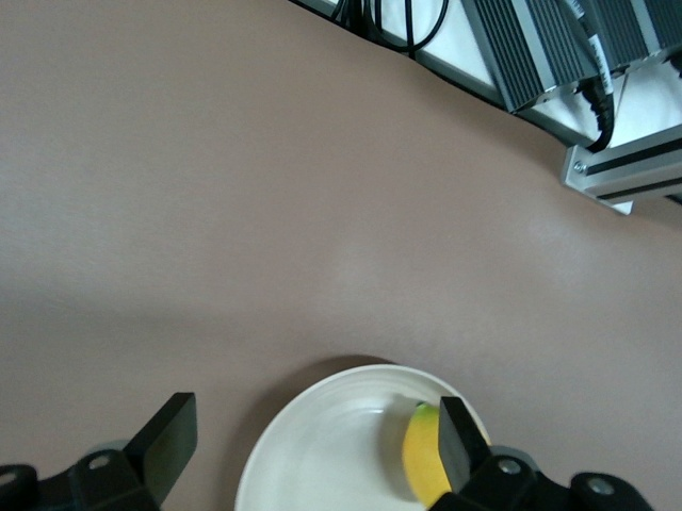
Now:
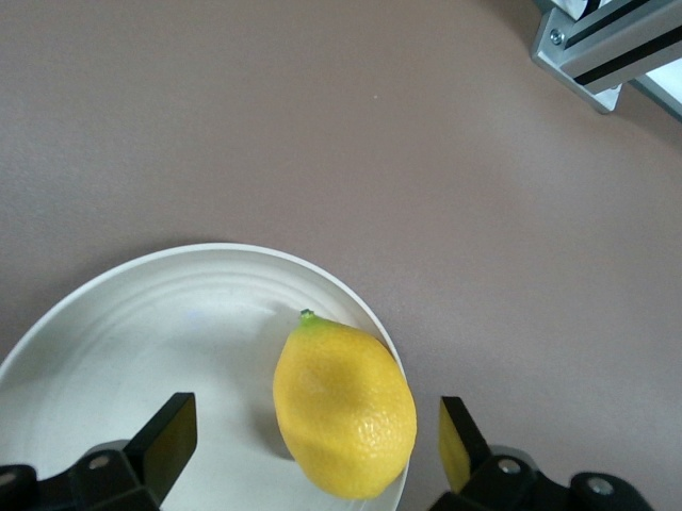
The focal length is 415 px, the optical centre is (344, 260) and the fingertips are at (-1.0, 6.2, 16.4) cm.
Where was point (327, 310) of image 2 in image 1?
[430, 396]
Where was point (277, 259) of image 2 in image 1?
[398, 368]
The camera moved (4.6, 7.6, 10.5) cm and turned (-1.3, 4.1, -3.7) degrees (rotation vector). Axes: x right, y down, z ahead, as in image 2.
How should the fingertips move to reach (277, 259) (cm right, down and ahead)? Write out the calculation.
Same point in image 1: (398, 368)
Lens distortion: small
With the camera's turn undone = (398, 368) rotated by (1.3, -4.1, 3.7) degrees = (361, 360)
Parallax in y = 360 - 259 = 101 px
Pixels from centre = 360 - 260 = 100 px
Depth = (focal length * move down - pixels from centre * move ahead) / parallax = (415 * 7.6 - 100 * 10.5) / 101 = (3154 - 1050) / 101 = 2104 / 101 = 20.8 cm
Right of the camera = (x - centre x) * depth / focal length = (277 - 344) * 20.8 / 415 = -3.4 cm
Down from the camera = (y - centre y) * depth / focal length = (259 - 260) * 20.8 / 415 = -0.1 cm
Offset = (right, down, depth) - fingertips = (-3.4, -0.1, 20.8) - (-1.0, 6.2, 16.4) = (-2.4, -6.3, 4.4) cm
Between the fingers? no
